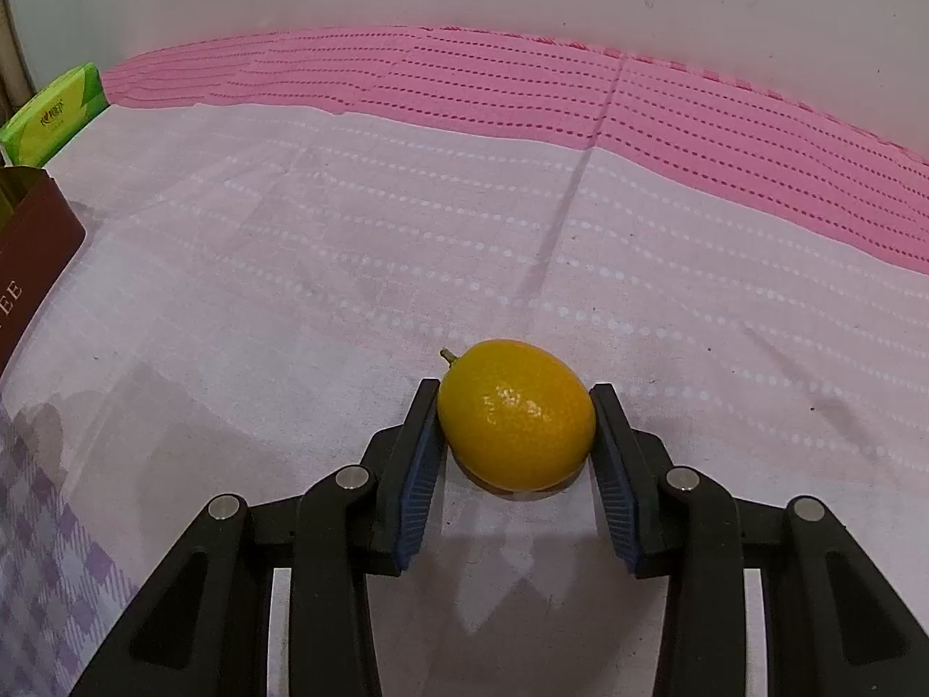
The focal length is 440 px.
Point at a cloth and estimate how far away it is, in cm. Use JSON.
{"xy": [793, 299], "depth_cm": 15.3}
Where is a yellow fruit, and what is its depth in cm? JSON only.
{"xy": [515, 412], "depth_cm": 9.5}
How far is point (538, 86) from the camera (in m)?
0.248
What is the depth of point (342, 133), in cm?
21.6
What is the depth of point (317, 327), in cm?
13.9
